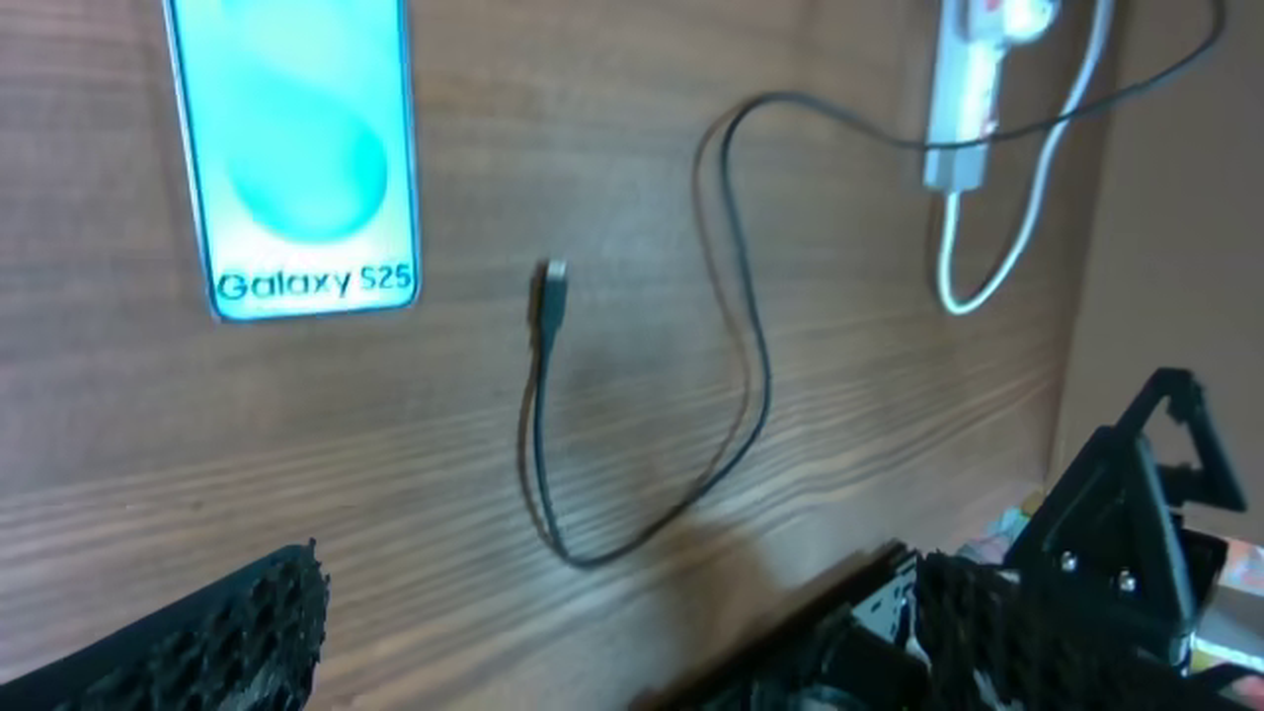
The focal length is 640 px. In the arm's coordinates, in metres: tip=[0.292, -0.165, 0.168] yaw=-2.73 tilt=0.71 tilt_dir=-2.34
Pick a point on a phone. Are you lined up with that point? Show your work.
Phone: at (291, 66)
Spot straight below the gripper: (317, 365)
Error right in the picture: about -0.001 m
Error up in the picture: about 0.102 m
Picture right, in the arm's axes = (cos(yaw), sin(yaw)) = (cos(-2.73), sin(-2.73)) = (-0.916, -0.400)
Picture up, in the arm's axes = (-sin(yaw), cos(yaw)) = (0.400, -0.916)
Move = error right * picture right + error up * picture up = -0.001 * (-0.916, -0.400) + 0.102 * (0.400, -0.916) = (0.042, -0.093) m
New position = tip + move = (0.292, -0.165) + (0.042, -0.093) = (0.334, -0.258) m
Length of the move = sqrt(0.042^2 + (-0.093)^2) = 0.102 m
Lined up (within 0.02 m)? 0.102 >= 0.02, so no
